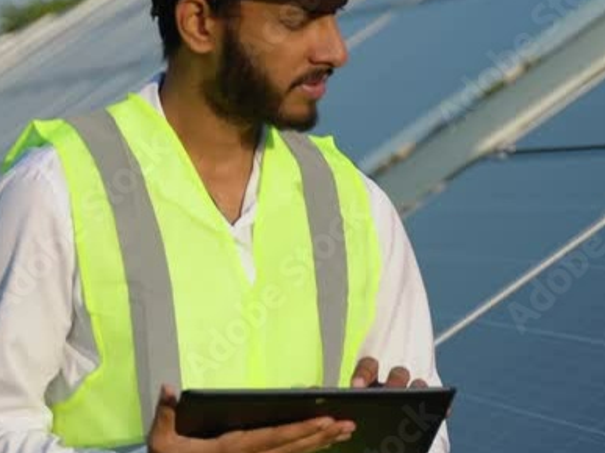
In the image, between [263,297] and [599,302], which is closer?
[263,297]

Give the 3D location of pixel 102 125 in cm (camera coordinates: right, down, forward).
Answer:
(-35, -18, 340)

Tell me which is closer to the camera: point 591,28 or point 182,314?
point 182,314

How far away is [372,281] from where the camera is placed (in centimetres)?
354

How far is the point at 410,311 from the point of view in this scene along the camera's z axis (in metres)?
3.60

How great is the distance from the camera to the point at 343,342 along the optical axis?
345cm

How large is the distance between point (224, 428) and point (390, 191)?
199 inches

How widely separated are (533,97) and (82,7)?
53.5ft

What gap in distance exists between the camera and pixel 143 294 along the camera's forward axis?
326cm

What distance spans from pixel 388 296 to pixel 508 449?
157 centimetres

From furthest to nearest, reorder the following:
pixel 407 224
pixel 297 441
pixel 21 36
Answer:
1. pixel 21 36
2. pixel 407 224
3. pixel 297 441

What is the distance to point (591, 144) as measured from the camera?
7.03 metres

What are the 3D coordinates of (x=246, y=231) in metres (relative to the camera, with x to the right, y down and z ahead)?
(-0.10, 0.01, 3.47)

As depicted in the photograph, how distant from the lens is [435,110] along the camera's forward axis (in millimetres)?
7941

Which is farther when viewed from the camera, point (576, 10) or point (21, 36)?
point (21, 36)

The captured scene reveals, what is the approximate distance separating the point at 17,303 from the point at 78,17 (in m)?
19.7

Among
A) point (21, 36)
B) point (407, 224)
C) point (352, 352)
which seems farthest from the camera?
point (21, 36)

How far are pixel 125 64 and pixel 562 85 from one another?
6.65 metres

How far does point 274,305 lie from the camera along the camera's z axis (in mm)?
3392

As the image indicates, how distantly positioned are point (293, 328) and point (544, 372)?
2113 millimetres

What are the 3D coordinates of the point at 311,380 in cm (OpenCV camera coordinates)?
(2, 28, 342)

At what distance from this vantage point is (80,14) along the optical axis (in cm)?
2289

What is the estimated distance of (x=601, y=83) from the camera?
7795 mm
